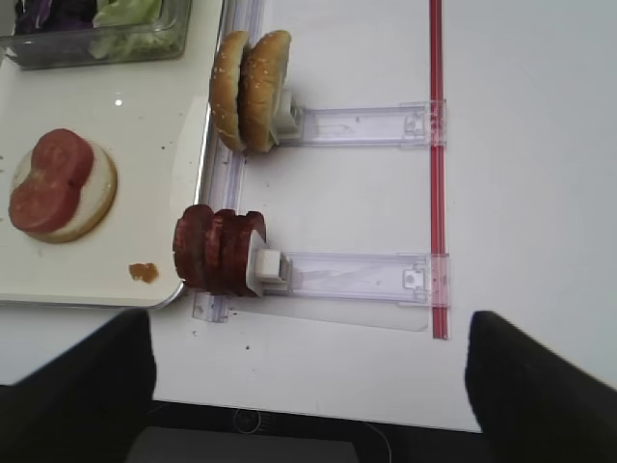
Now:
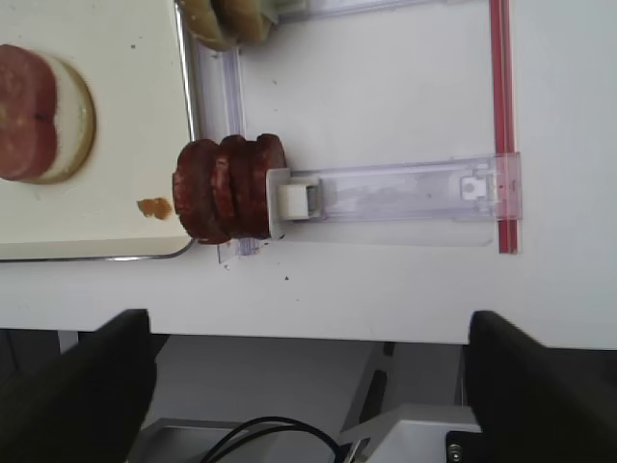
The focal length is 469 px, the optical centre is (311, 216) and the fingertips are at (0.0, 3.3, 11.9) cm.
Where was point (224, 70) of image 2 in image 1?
[230, 173]
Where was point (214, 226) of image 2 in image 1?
[199, 271]
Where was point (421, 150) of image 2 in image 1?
[374, 246]
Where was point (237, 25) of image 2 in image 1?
[250, 132]
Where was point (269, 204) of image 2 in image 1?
[249, 258]
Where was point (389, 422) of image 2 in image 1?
out of view
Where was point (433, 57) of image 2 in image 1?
[388, 183]
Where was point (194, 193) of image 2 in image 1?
[191, 238]
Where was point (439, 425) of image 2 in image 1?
out of view
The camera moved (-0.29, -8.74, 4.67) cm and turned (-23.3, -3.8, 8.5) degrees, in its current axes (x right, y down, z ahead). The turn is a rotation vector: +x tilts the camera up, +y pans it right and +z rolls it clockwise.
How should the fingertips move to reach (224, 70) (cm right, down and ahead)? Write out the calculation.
Same point in image 1: (230, 173)
Lens distortion: small
With the camera's turn undone = (230, 173) rotated by (23.3, 3.8, -8.5) degrees = (232, -24)
Disparity in y = -24 - 70 = -94 px
Pixels from centre = -24 - 216 = -240 px
Depth = (focal length * move down - pixels from centre * move ahead) / disparity = (469 * (-8.74) - (-240) * 4.67) / (-94) = (-4099.06 - (-1120.8)) / (-94) = -2978.26 / (-94) = 31.7 cm
Right of the camera = (x - centre x) * depth / focal length = (224 - 311) * 31.7 / 469 = -5.9 cm
Down from the camera = (y - centre y) * depth / focal length = (70 - 216) * 31.7 / 469 = -9.9 cm
From the fingertips = (right, down, depth) - fingertips = (-5.9, -9.9, 31.7) - (0.0, 3.3, 11.9) = (-5.9, -13.2, 19.8) cm
Would the fingertips close on that exact spot? no
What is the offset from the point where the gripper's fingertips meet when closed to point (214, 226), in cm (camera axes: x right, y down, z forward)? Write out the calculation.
Same point in image 1: (199, 271)
Lens distortion: small
With the camera's turn undone = (199, 271) rotated by (23.3, 3.8, -8.5) degrees = (224, 92)
Disparity in y = 92 - 226 = -134 px
Pixels from centre = 92 - 216 = -124 px
Depth = (focal length * move down - pixels from centre * move ahead) / disparity = (469 * (-8.74) - (-124) * 4.67) / (-134) = (-4099.06 - (-579.08)) / (-134) = -3519.98 / (-134) = 26.3 cm
Right of the camera = (x - centre x) * depth / focal length = (214 - 311) * 26.3 / 469 = -5.4 cm
Down from the camera = (y - centre y) * depth / focal length = (226 - 216) * 26.3 / 469 = 0.6 cm
From the fingertips = (right, down, depth) - fingertips = (-5.4, 0.6, 26.3) - (0.0, 3.3, 11.9) = (-5.4, -2.7, 14.4) cm
Would the fingertips close on that exact spot? no
